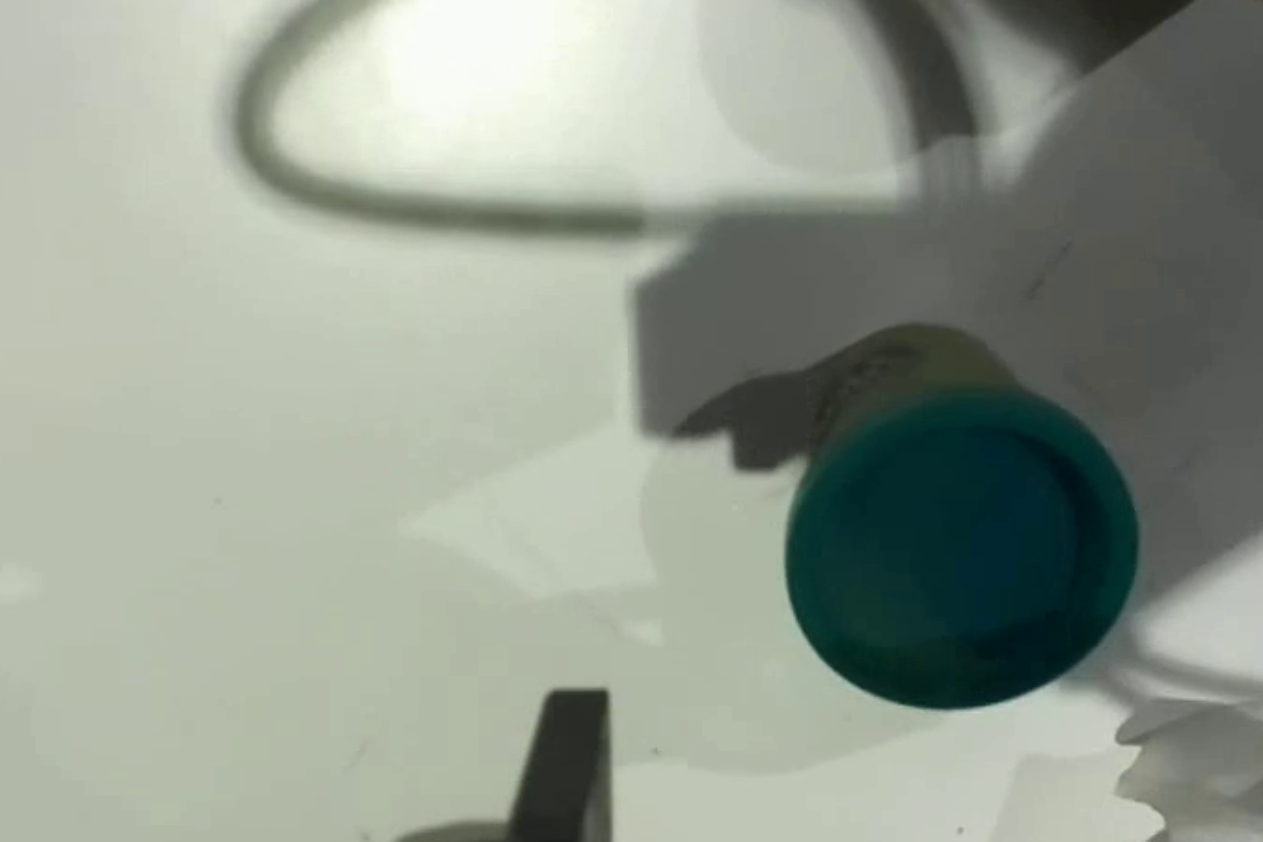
Q1. What's the grasp width for the teal lid?
A1. 5.1 centimetres

Q2. From where this photo was taken, how far away is the teal lid?
A2. 19.9 centimetres

